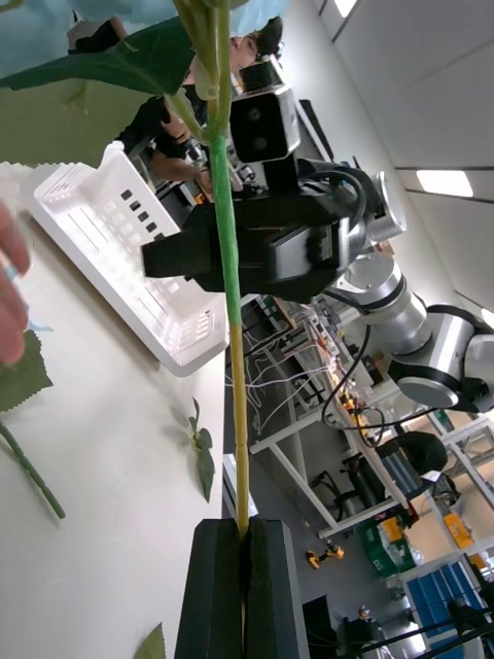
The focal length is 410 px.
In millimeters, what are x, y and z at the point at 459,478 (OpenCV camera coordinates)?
(2785, 1931, 5192)

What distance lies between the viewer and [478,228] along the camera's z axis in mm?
4583

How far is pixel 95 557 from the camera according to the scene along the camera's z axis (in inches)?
14.15

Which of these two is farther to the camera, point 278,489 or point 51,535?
point 278,489

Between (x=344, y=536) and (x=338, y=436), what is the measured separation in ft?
5.01

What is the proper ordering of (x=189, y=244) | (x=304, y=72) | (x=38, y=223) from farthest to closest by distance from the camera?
(x=304, y=72) > (x=38, y=223) > (x=189, y=244)

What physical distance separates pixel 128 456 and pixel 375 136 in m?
6.02

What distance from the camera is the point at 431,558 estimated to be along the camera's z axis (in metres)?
4.47

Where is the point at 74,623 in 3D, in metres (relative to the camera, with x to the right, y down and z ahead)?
(-0.132, 0.229, 0.310)

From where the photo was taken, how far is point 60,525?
34.5 cm

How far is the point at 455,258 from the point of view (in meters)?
5.64

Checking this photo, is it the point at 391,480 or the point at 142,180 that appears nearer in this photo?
the point at 142,180

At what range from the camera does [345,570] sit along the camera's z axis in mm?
3321

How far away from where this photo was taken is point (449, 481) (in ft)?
16.55

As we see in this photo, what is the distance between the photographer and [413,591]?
12.913ft

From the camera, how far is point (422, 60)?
12.137 feet

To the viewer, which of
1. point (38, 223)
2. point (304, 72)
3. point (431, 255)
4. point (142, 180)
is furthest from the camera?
point (431, 255)

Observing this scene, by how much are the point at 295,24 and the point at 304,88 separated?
0.70m

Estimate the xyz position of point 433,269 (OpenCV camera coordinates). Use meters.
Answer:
(2.881, -0.923, 6.128)

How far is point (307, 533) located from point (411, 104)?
437.8cm

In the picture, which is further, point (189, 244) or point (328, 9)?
point (328, 9)

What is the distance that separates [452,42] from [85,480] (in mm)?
4182

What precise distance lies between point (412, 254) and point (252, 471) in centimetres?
458.5
